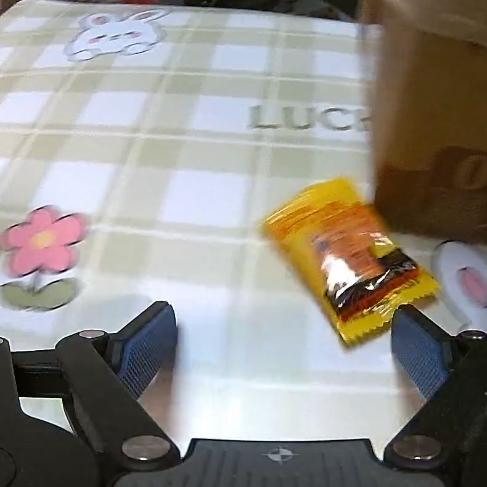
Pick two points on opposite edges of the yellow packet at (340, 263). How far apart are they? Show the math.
Actual size ≈ 4.0 cm
Opposite edges: (307, 288), (386, 230)
Size in pixels = √((386 - 307)² + (288 - 230)²) = 98 px
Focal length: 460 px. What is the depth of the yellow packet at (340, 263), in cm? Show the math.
Depth = focal length · actual size / size in pixels = 460 · 4.0 / 98 = 18.8 cm
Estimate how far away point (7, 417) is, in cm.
6.0
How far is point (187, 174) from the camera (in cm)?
21.8
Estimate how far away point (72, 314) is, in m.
0.165
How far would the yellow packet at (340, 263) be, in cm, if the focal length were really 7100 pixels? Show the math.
Depth = focal length · actual size / size in pixels = 7100 · 4.0 / 98 = 289.8 cm
